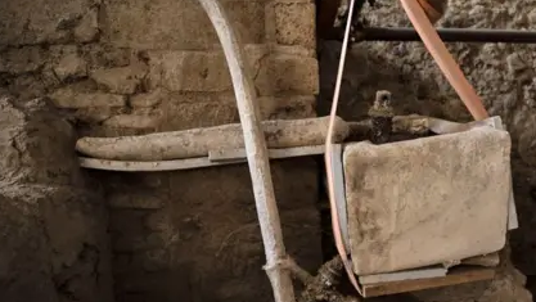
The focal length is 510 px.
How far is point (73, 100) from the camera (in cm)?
147.2
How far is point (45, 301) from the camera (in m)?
1.223
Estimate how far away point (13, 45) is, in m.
1.455
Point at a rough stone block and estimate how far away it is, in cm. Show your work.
Location: (427, 199)
Edges: (348, 225), (510, 172)
Size in pixels = √((510 - 348)² + (225 - 172)²) = 170 px
Physical size ≈ 43.0 cm
Distance from the camera = focal length · physical size / size in pixels = 510 · 43.0 / 170 = 129.0 cm
